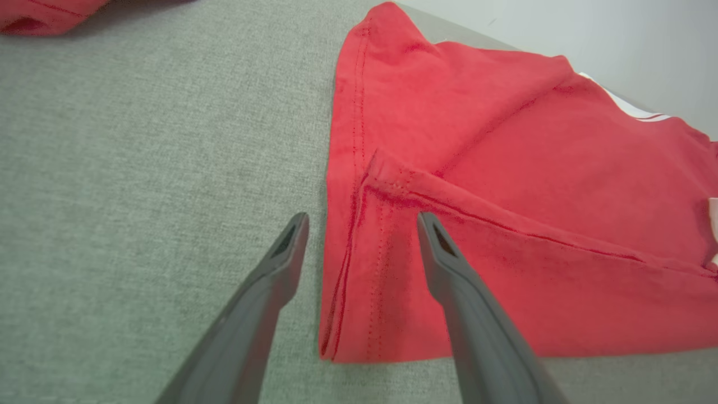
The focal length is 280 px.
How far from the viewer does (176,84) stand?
0.130 metres

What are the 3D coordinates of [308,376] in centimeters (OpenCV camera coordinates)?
(-1.7, 6.1, 9.1)

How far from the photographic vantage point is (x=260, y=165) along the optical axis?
12.0cm

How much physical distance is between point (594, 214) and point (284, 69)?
0.688ft

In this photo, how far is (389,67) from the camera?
0.607ft

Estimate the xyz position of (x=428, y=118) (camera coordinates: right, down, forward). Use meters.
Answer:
(0.042, -0.046, 0.165)

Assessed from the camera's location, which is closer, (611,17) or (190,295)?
(190,295)

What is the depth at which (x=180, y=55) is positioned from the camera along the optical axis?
0.140 metres

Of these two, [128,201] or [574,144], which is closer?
[128,201]

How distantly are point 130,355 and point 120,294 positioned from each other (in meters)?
0.019

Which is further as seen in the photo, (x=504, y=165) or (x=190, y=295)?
(x=504, y=165)

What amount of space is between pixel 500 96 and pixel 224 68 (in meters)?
0.174

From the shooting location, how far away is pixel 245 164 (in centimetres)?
11.9

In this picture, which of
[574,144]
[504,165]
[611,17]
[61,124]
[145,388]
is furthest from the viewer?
[611,17]

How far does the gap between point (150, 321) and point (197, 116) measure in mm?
86

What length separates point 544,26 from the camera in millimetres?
525

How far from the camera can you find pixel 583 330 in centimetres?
13.1

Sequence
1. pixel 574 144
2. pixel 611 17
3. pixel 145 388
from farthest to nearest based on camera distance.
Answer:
pixel 611 17, pixel 574 144, pixel 145 388

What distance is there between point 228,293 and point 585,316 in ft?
0.550

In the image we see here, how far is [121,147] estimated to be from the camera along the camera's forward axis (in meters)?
0.107

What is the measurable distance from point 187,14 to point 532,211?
0.236m

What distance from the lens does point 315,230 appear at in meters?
0.115

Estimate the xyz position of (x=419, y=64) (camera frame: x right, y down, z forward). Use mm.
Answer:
(43, -92, 192)
